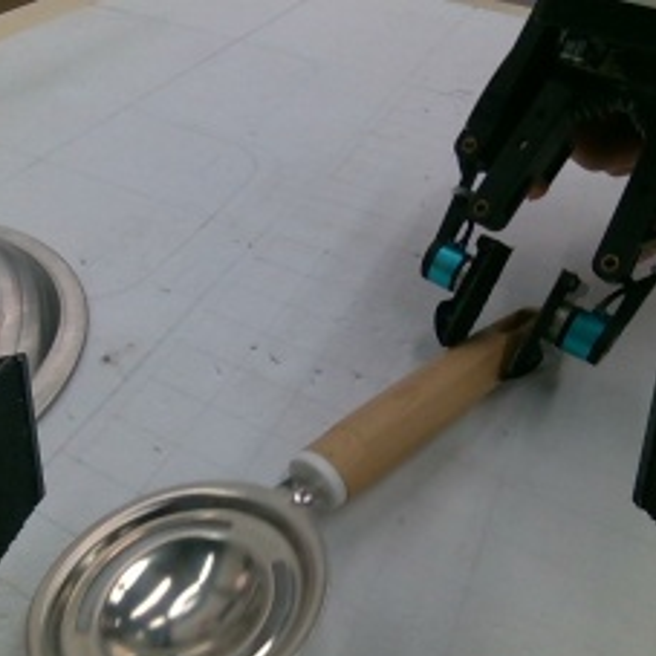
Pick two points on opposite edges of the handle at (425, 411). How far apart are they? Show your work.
Real size ≈ 1.8 cm
Endpoints: (402, 381), (438, 429)
Size in pixels = √((438 − 402)² + (429 − 381)²) = 60 px
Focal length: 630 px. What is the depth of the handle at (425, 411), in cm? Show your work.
Depth = focal length × real size / size in pixels = 630 × 1.8 / 60 = 18.9 cm
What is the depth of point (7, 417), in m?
0.089
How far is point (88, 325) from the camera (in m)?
0.235
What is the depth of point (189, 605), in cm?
15.5
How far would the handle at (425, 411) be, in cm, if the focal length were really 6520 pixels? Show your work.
Depth = focal length × real size / size in pixels = 6520 × 1.8 / 60 = 195.6 cm
